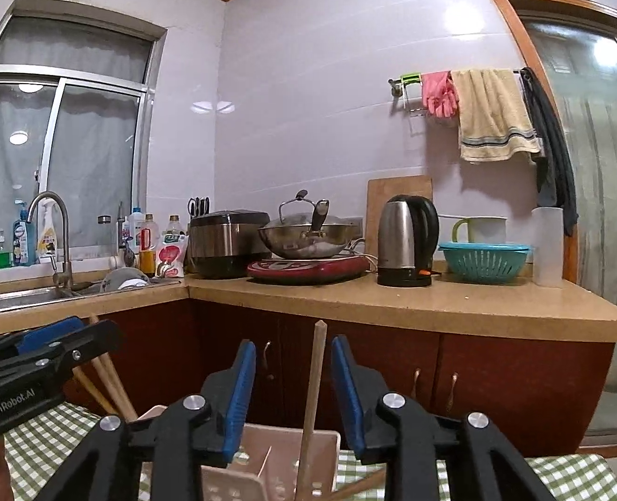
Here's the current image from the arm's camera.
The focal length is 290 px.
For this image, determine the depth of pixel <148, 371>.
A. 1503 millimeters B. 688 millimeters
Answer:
B.
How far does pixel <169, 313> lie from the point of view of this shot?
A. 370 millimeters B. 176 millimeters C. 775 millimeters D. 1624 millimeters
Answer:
C.
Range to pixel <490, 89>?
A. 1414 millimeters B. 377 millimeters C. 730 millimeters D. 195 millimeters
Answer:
C.
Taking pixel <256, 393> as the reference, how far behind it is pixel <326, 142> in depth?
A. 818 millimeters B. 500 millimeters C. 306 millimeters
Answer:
B.
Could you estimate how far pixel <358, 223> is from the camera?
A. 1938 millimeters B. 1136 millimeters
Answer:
B.
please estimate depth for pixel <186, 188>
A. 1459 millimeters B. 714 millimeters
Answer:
A.
